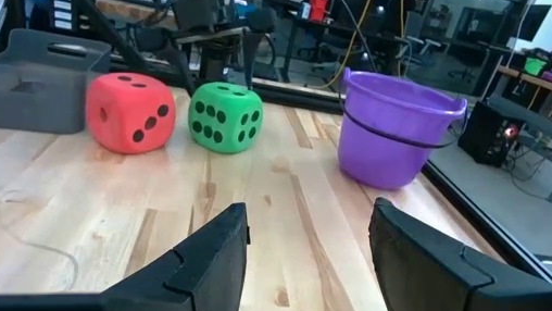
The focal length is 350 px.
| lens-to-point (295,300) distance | 0.29 metres |
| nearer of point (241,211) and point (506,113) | point (241,211) |
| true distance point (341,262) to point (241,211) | 0.27 metres |
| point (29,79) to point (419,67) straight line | 4.95 metres |
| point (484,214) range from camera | 0.46 metres |
